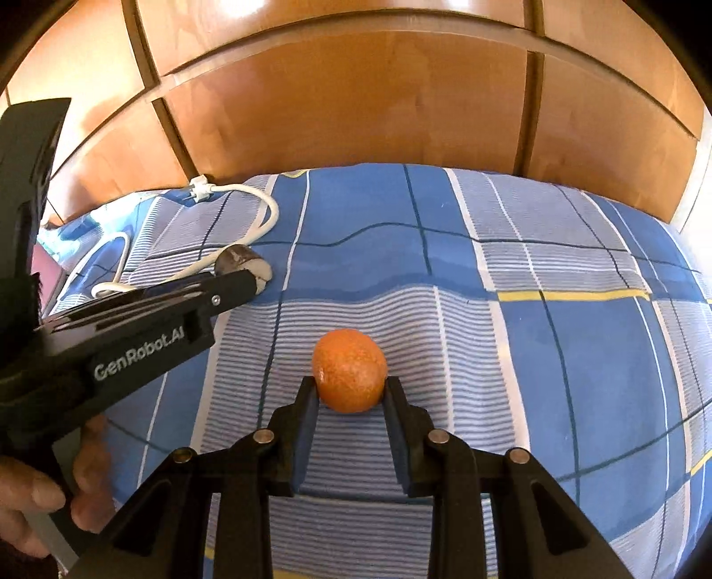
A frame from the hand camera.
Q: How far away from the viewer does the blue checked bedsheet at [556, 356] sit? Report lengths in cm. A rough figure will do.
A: 12 cm from the camera.
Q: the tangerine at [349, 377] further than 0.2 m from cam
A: no
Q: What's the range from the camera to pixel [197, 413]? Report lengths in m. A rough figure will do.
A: 0.13 m, roughly.
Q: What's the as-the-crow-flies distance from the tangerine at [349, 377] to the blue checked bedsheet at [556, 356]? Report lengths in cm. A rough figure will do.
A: The distance is about 12 cm.
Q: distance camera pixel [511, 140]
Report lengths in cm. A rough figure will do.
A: 21 cm or so.
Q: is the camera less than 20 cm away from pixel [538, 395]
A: yes
